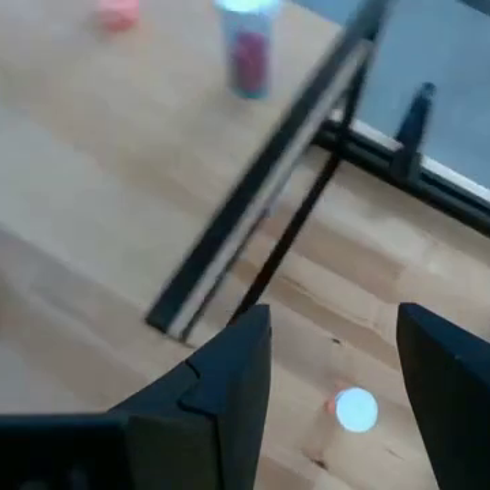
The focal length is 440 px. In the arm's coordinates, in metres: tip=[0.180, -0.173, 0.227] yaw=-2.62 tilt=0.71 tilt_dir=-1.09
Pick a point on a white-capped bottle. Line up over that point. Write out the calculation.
White-capped bottle: at (355, 410)
Where the gripper would land: (303, 379)
Gap right in the image: about 0.031 m
Gap up in the image: about -0.022 m
Image right, in the arm's axes = (cos(yaw), sin(yaw)) = (cos(-2.62), sin(-2.62)) = (-0.867, -0.498)
Image up, in the arm's axes = (-sin(yaw), cos(yaw)) = (0.498, -0.867)
Move = gap right * image right + gap up * image up = 0.031 * (-0.867, -0.498) + (-0.022) * (0.498, -0.867) = (-0.038, 0.004) m
Goal = tip + move = (0.180, -0.173) + (-0.038, 0.004) = (0.142, -0.169) m
Distance to move = sqrt((-0.038)^2 + 0.004^2) = 0.038 m
Lined up already (within 0.02 m)? 0.038 >= 0.02, so no
